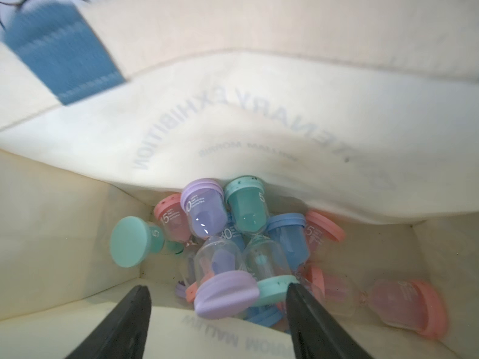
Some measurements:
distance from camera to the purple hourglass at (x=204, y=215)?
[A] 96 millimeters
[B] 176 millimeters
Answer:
B
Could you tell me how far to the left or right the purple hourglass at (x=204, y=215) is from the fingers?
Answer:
13 millimeters left
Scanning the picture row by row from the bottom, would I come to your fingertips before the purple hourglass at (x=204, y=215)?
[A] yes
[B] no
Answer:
A
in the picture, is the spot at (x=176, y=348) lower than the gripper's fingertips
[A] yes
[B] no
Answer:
A
